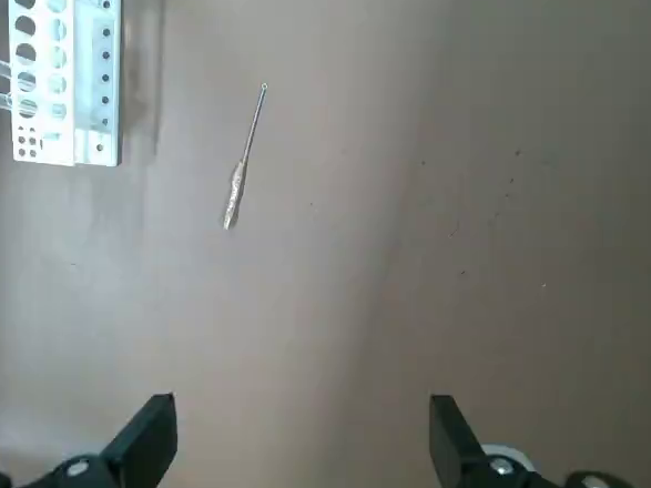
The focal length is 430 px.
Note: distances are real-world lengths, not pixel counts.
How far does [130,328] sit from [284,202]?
0.953ft

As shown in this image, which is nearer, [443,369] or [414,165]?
[414,165]

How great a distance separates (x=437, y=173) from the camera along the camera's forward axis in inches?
22.11

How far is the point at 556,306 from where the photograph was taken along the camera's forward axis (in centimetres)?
58.1

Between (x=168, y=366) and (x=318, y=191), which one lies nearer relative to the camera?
(x=318, y=191)

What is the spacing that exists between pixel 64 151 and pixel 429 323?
1.641 ft

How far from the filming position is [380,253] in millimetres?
582

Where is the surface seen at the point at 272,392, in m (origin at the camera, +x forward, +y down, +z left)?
(0.621, 0.215, 0.077)

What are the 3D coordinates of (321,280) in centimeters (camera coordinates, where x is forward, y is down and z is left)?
(59.2, 5.0, 0.6)

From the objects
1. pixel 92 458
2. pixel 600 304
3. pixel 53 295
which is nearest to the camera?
pixel 92 458

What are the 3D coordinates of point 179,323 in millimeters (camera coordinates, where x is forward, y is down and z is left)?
(612, 113, 209)

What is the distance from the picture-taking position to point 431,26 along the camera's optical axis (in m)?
0.53

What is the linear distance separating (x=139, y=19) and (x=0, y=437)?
647 millimetres

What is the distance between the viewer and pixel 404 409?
0.61 meters

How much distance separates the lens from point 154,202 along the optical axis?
0.59 m

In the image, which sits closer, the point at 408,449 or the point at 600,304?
the point at 600,304

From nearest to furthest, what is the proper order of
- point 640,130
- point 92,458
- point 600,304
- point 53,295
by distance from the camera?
point 92,458 → point 640,130 → point 600,304 → point 53,295

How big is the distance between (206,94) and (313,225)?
8.65 inches

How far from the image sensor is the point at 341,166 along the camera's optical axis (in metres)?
0.57

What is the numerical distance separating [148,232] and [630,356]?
27.20 inches

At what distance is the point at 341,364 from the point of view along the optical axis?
23.98 inches

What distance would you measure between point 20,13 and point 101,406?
52.2 centimetres

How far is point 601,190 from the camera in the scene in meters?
0.55
